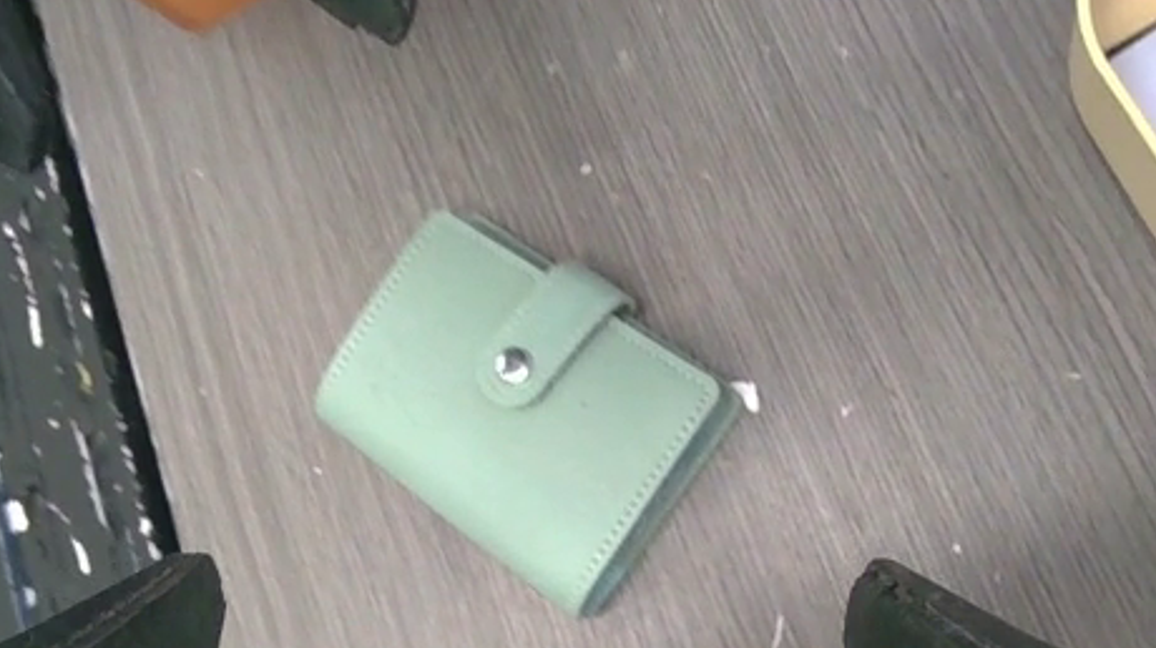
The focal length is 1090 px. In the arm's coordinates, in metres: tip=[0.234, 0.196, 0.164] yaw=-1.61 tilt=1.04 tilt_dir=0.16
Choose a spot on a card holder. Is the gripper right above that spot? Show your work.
Card holder: pixel (501, 390)
Going straight down, the gripper lands at: (723, 591)
Gap right in the picture ≈ -0.056 m
Gap up in the picture ≈ 0.055 m
Picture right, in the arm's axes = (cos(yaw), sin(yaw)) = (cos(-1.61), sin(-1.61)) = (-0.039, -0.999)
Picture up, in the arm's axes = (-sin(yaw), cos(yaw)) = (0.999, -0.039)
Move = gap right × picture right + gap up × picture up = -0.056 × (-0.039, -0.999) + 0.055 × (0.999, -0.039) = (0.057, 0.054) m
Goal = tip + move = (0.234, 0.196) + (0.057, 0.054) = (0.291, 0.250) m
Length of the move = √(0.057² + 0.054²) = 0.079 m
Lined up (within 0.02 m)? 0.079 ≥ 0.02, so no
